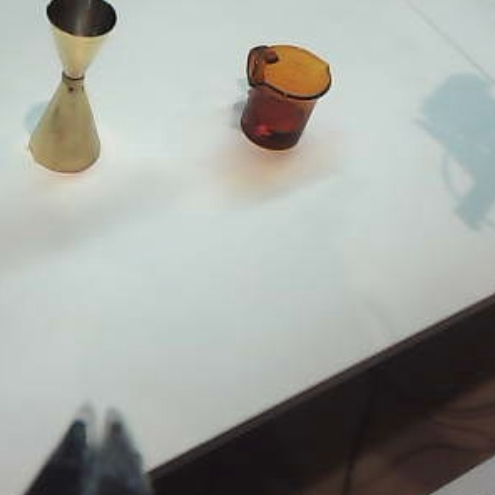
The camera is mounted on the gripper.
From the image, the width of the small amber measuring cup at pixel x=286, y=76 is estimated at 2 inches.
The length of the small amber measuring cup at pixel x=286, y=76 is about 3 inches.
